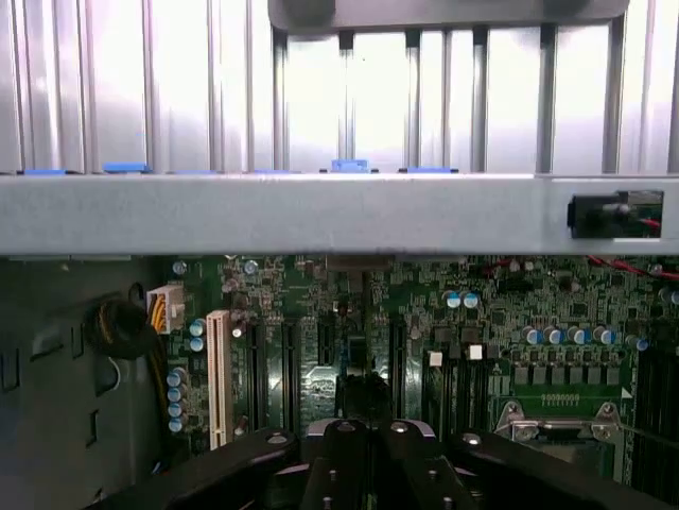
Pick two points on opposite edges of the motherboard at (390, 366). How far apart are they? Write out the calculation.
True size ≈ 27.2 cm
Edge pixels: (170, 364), (639, 370)
Size in the image = √((639 − 170)² + (370 − 364)²) = 469 px
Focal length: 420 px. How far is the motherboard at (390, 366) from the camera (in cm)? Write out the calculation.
Distance = focal length × true size / size in the image = 420 × 27.2 / 469 = 24.4 cm
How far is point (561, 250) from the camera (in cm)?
8.7
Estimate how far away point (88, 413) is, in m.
0.186
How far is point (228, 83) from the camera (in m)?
0.248
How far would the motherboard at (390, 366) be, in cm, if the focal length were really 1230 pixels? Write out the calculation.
Distance = focal length × true size / size in the image = 1230 × 27.2 / 469 = 71.3 cm
